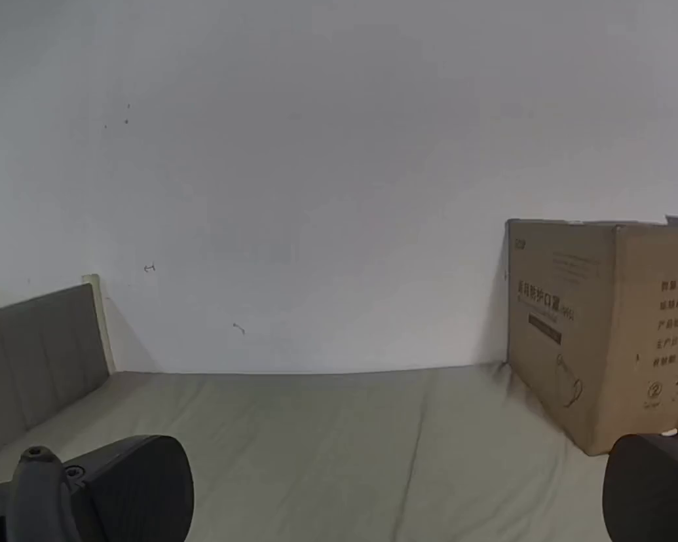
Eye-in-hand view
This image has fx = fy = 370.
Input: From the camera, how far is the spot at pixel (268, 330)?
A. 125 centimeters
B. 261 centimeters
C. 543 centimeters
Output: A. 125 centimeters
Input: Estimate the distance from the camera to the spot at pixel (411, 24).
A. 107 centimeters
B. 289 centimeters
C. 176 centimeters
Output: A. 107 centimeters
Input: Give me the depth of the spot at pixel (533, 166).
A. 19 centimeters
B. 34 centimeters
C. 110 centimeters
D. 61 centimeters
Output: C. 110 centimeters
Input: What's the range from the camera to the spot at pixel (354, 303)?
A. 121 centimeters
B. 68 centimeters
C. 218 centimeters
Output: A. 121 centimeters
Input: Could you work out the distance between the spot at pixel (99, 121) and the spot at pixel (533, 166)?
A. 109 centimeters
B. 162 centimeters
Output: B. 162 centimeters
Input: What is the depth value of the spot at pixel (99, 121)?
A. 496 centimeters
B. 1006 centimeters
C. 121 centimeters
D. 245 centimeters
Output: C. 121 centimeters
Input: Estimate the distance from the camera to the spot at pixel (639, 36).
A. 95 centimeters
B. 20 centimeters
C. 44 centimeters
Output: A. 95 centimeters
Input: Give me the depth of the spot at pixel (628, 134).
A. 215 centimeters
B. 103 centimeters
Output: B. 103 centimeters
